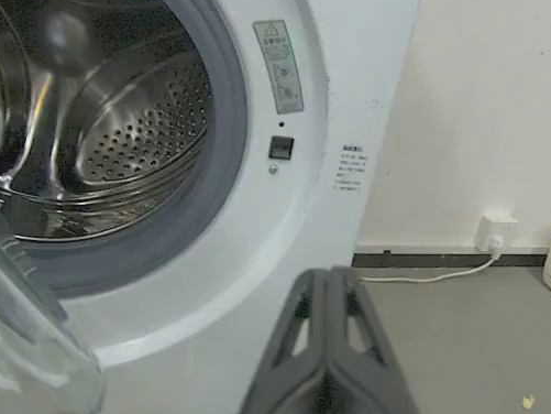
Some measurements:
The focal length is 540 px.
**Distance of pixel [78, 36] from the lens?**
0.778 meters

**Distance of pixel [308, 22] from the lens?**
0.458 meters

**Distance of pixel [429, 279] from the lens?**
1.301 meters

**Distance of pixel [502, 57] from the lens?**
1.118 meters

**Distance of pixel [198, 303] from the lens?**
0.566 meters

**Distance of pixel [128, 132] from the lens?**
0.826 meters

